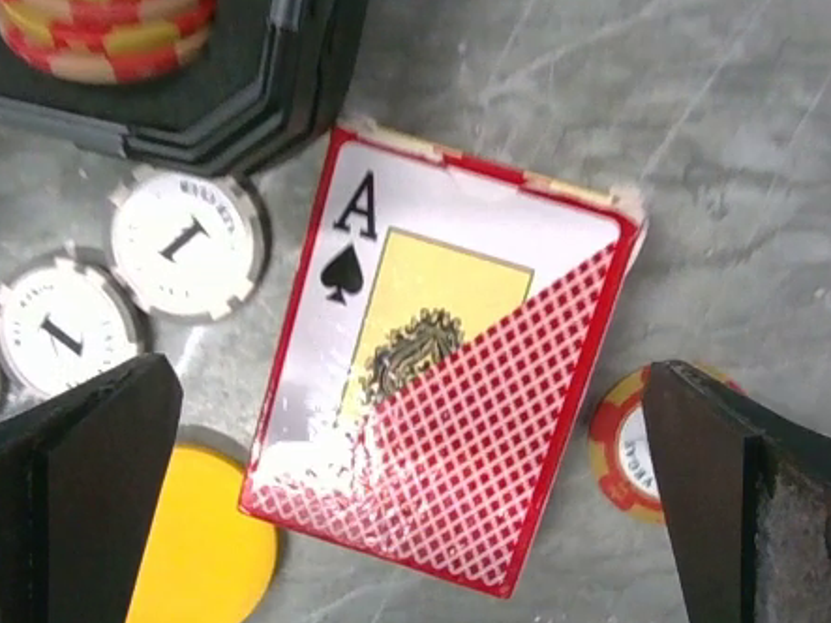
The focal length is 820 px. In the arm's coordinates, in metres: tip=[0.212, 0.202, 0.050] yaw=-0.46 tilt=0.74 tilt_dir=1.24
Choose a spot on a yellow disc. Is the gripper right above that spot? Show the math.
Yellow disc: pixel (207, 565)
Spot straight below the gripper: (427, 352)
Error right in the image ≈ -0.057 m
Error up in the image ≈ -0.058 m
Image right, in the arm's axes = (cos(yaw), sin(yaw)) = (cos(-0.46), sin(-0.46)) = (0.896, -0.444)
Image up, in the arm's axes = (-sin(yaw), cos(yaw)) = (0.444, 0.896)
Move = error right × image right + error up × image up = -0.057 × (0.896, -0.444) + (-0.058) × (0.444, 0.896) = (-0.077, -0.027) m
New position = tip + move = (0.212, 0.202) + (-0.077, -0.027) = (0.135, 0.175) m
Length of the move = √((-0.077)² + (-0.027)²) = 0.082 m
Lined up (within 0.02 m)? 0.082 ≥ 0.02, so no
